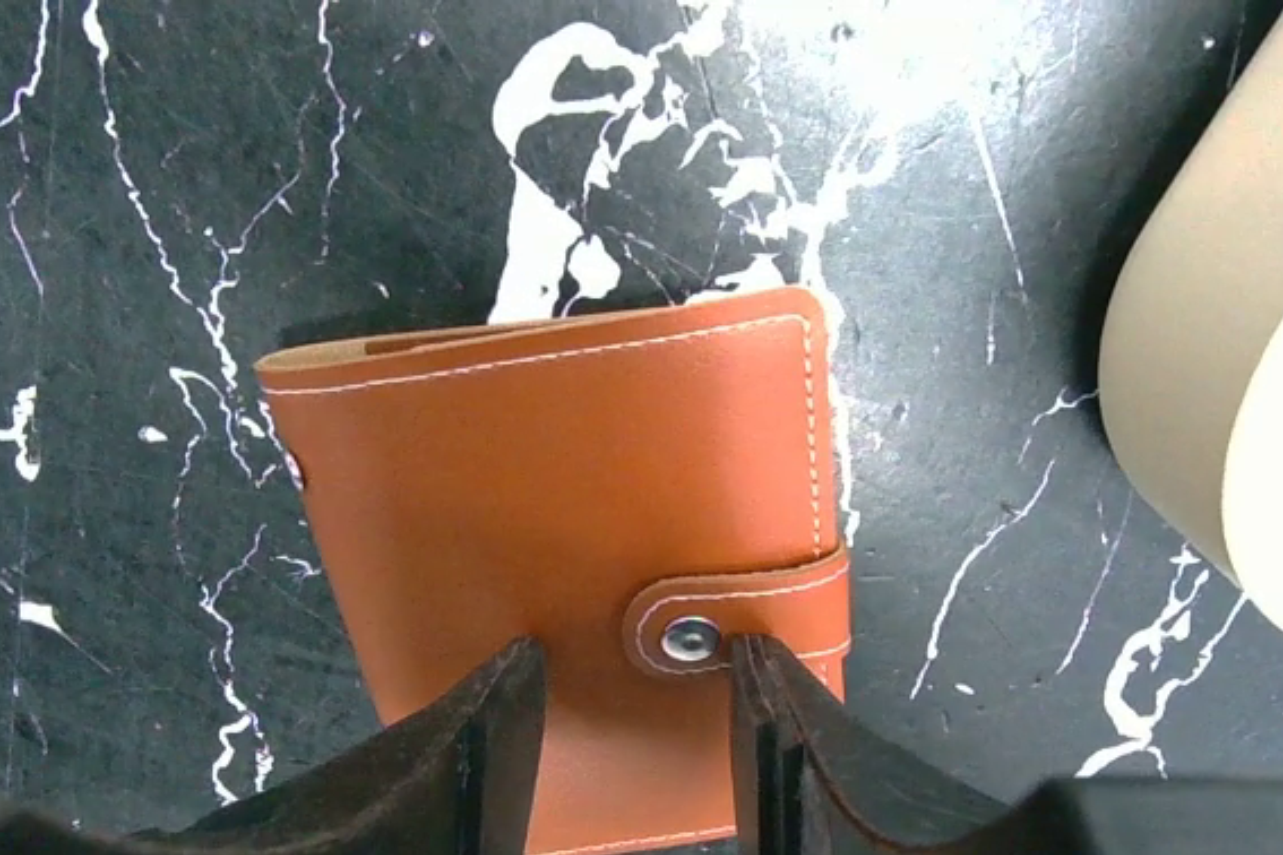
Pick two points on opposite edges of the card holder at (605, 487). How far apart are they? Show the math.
Actual size ~ 8.2 cm
Edge pixels: (343, 615), (846, 554)
Size in pixels = sqrt((846 - 343)**2 + (615 - 554)**2) = 507 px
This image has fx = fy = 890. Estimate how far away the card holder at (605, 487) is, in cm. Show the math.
Distance from the camera = focal length * actual size / size in pixels = 890 * 8.2 / 507 = 14.4 cm
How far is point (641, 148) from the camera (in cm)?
12.3
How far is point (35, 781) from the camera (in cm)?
17.0
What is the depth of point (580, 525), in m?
0.14
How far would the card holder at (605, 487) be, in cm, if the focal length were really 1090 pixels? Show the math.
Distance from the camera = focal length * actual size / size in pixels = 1090 * 8.2 / 507 = 17.6 cm
